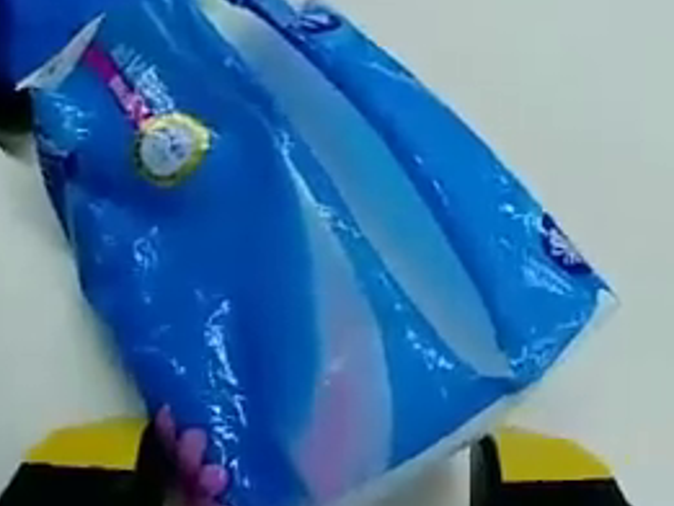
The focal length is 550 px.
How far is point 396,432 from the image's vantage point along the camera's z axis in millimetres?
88

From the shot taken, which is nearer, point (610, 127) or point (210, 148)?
point (210, 148)

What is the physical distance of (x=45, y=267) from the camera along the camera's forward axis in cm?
14.1

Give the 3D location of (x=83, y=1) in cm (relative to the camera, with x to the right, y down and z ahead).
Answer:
(-8.2, -7.9, 14.9)

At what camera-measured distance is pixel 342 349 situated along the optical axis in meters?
0.09

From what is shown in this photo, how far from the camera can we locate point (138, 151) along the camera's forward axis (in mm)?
109

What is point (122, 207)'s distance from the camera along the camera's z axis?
0.11 metres

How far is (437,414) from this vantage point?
3.51 inches

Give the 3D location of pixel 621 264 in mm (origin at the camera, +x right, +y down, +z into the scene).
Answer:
(101, 7, 177)

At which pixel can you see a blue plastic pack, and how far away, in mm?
(308, 264), 94 mm

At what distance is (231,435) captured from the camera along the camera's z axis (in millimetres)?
93

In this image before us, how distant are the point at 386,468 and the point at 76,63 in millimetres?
119

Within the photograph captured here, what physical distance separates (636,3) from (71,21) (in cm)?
33.9

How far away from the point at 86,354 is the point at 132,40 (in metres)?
0.08

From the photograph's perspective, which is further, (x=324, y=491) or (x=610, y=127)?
(x=610, y=127)

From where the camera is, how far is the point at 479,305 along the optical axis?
96mm

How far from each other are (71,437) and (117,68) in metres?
0.08

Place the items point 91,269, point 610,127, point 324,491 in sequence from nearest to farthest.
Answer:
1. point 324,491
2. point 91,269
3. point 610,127
